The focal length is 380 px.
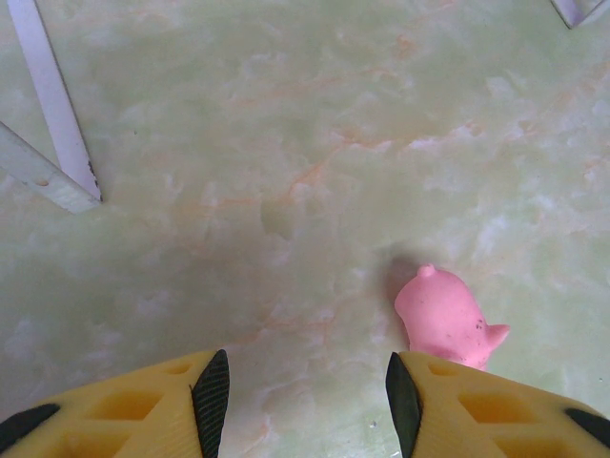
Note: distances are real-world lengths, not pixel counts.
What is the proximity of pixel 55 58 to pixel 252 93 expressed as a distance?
9.3 centimetres

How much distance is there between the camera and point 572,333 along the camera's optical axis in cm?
17.2

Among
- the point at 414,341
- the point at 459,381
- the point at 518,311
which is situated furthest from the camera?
the point at 518,311

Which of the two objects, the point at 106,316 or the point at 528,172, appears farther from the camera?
the point at 528,172

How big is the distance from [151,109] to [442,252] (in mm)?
152

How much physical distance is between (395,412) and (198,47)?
0.18 metres

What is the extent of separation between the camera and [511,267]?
0.579ft

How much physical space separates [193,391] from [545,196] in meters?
0.19

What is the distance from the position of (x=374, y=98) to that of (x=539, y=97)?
0.10 metres

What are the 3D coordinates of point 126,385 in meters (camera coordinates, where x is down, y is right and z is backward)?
(0.030, -0.034, -0.071)

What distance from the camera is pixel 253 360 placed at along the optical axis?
6.02 inches

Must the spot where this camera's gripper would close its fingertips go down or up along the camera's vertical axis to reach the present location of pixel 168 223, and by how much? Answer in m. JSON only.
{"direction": "up", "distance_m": 0.032}

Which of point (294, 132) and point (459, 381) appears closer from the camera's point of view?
point (459, 381)

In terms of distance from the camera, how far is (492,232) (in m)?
0.18

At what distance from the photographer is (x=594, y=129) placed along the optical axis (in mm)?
202

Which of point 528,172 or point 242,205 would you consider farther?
point 528,172

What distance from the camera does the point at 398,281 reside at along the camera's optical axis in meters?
0.17

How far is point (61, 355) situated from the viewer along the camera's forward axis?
14.5 cm

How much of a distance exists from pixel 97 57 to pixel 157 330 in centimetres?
13.2

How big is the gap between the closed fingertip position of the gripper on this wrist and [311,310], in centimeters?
6.6

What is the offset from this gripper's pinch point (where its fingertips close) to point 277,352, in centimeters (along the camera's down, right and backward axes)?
(2.1, -1.2, -6.0)

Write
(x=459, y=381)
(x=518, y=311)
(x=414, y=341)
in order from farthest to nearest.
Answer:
1. (x=518, y=311)
2. (x=414, y=341)
3. (x=459, y=381)

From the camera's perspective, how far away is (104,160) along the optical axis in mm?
166

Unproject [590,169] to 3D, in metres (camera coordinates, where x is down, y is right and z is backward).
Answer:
(-0.031, 0.151, -0.196)

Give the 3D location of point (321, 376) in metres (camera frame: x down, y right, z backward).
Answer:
(0.061, 0.007, -0.155)

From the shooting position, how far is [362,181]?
178 mm

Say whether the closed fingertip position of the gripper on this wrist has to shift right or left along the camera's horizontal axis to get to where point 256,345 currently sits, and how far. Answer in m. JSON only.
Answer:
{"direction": "left", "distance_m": 0.021}
